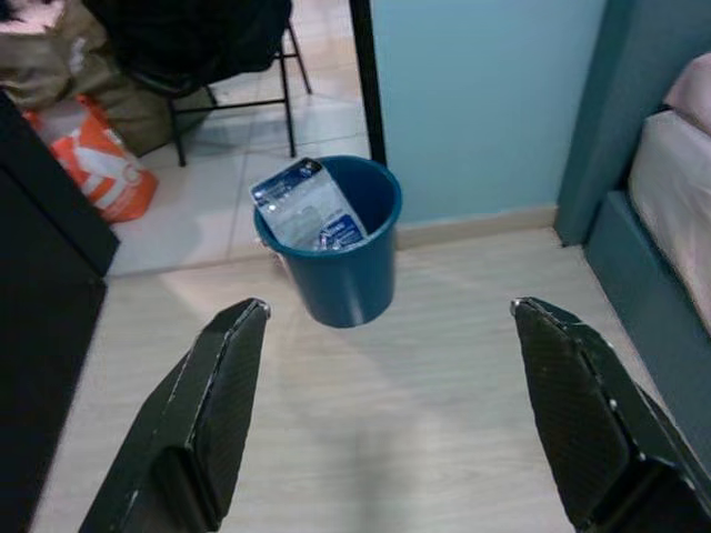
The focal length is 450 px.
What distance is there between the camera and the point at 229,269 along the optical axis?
115.4 centimetres

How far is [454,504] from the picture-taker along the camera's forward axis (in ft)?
2.444

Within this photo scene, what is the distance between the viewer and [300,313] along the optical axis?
1.033 meters

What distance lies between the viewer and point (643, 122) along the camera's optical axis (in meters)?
0.800

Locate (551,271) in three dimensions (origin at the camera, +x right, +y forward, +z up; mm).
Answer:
(425, 1019, -8)

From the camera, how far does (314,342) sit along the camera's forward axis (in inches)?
38.47

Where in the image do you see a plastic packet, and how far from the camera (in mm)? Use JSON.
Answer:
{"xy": [309, 207], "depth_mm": 911}

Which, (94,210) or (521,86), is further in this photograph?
(94,210)

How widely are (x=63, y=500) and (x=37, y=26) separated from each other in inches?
45.15

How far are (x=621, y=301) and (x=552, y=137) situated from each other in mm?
355

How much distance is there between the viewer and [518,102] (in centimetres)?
86.4

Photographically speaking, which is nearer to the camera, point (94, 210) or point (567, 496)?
point (567, 496)

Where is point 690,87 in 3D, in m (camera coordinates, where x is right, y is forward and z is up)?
(0.506, 0.702, 0.278)

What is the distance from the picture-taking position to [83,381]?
0.980m

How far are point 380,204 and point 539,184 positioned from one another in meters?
0.371

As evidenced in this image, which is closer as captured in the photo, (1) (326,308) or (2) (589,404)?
(2) (589,404)

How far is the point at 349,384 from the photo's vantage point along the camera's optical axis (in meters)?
0.903

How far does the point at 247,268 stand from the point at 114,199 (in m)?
0.453
